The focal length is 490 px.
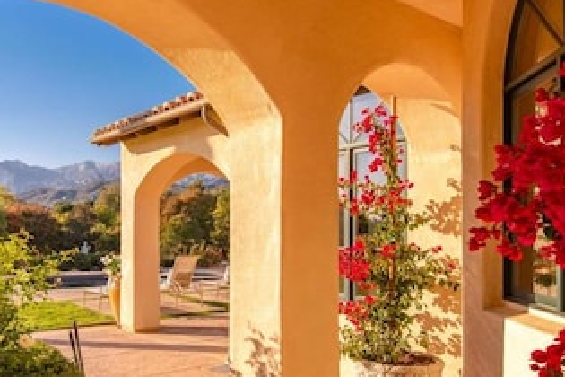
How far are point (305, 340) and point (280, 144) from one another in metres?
1.59

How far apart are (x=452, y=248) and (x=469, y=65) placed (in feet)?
7.15

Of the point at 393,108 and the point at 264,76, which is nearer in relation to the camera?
the point at 264,76

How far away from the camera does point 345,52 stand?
14.7 feet

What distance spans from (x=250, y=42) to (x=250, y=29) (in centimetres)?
10

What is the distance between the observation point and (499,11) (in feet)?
14.6

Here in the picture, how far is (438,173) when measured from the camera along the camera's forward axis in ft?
20.4

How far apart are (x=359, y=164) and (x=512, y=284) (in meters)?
3.08

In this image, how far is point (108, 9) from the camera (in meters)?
3.69

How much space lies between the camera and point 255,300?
4071 millimetres

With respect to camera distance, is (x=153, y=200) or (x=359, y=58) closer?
(x=359, y=58)

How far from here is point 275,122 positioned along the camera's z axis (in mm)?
4023

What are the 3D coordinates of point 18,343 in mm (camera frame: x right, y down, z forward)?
(-2618, 1537, 4410)

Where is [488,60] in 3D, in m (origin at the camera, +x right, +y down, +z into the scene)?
(1.65, -1.04, 4.55)

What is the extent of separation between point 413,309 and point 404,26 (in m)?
3.27

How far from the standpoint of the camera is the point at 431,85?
5.51 m

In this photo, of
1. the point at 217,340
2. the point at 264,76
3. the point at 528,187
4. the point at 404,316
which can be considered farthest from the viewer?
the point at 217,340

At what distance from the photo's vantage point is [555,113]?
144cm

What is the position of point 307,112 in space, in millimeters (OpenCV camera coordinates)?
(168, -605, 4168)

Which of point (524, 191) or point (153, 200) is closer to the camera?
point (524, 191)

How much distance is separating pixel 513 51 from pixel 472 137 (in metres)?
0.74

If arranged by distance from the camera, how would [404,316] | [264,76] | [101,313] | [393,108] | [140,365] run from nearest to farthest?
[264,76]
[404,316]
[393,108]
[140,365]
[101,313]

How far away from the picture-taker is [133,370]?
7326 mm
